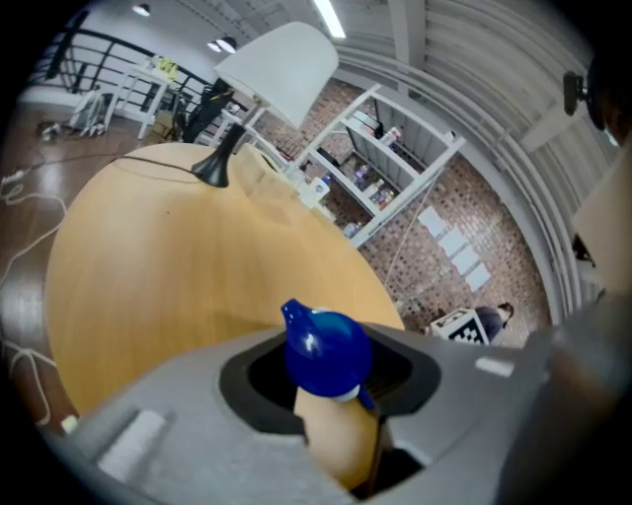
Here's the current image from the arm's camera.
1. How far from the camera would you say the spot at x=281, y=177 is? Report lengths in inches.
15.9in
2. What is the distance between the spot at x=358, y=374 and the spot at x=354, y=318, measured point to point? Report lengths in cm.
26.7cm
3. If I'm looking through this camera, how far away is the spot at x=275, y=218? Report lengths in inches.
15.1in
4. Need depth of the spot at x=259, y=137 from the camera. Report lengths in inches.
60.3in
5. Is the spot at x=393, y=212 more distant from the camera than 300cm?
Nope
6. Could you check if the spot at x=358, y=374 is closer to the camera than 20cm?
Yep
